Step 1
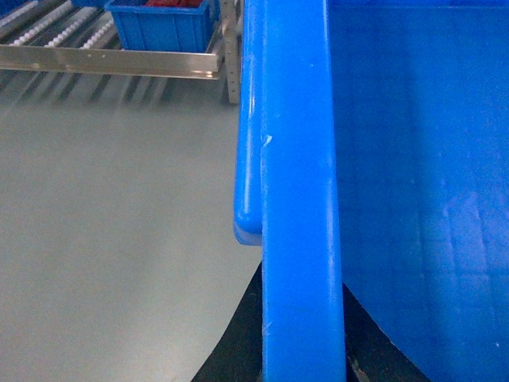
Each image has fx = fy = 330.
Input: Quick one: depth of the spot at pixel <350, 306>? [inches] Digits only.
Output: 2.8
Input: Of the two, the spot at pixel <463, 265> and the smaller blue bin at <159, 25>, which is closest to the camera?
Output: spot at pixel <463, 265>
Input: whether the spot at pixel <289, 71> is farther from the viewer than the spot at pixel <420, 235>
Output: no
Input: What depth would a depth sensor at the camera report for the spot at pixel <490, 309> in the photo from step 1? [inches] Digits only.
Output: 8.1
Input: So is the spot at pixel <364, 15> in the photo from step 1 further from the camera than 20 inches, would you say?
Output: no
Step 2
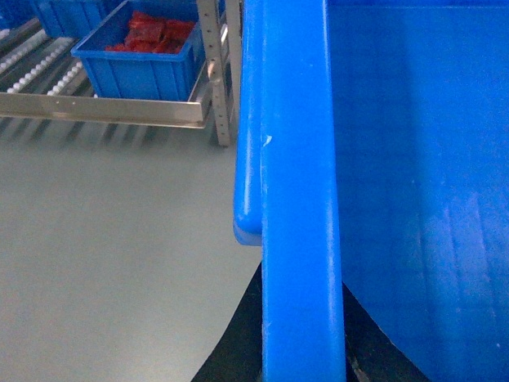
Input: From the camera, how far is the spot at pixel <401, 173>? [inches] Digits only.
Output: 9.0
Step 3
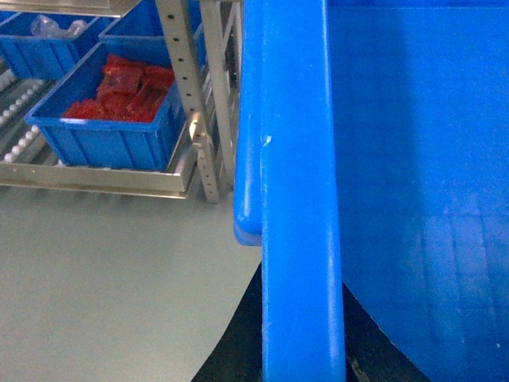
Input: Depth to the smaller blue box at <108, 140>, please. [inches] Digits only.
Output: 34.9
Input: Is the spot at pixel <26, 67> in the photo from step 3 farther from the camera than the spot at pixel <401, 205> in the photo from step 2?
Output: yes
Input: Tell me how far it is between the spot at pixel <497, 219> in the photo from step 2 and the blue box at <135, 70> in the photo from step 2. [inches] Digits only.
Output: 40.6
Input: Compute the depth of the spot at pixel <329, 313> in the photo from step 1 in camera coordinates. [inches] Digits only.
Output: 2.6
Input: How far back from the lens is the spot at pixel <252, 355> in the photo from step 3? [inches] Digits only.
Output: 2.6
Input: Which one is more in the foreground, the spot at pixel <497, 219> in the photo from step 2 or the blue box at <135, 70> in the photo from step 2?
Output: spot at pixel <497, 219> in the photo from step 2
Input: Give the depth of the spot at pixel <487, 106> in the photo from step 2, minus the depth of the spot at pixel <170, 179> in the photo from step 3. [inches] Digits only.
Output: -26.7
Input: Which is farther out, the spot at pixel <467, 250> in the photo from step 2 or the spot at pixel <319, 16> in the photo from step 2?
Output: spot at pixel <467, 250> in the photo from step 2
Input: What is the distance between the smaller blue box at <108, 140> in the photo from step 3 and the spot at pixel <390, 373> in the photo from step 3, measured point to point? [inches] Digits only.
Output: 37.0
